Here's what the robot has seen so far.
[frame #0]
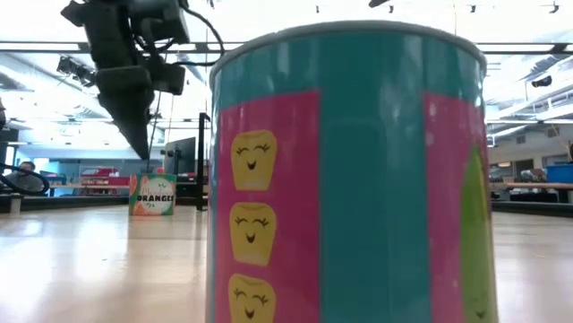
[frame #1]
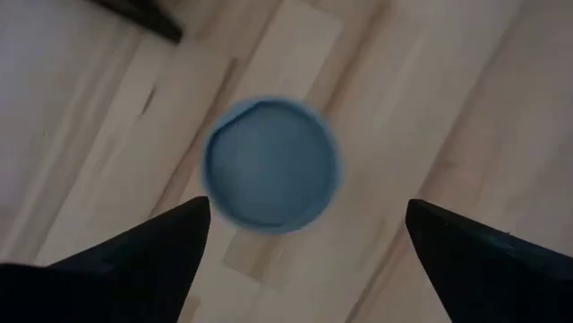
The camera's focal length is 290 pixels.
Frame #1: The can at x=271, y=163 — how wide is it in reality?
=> 6 centimeters
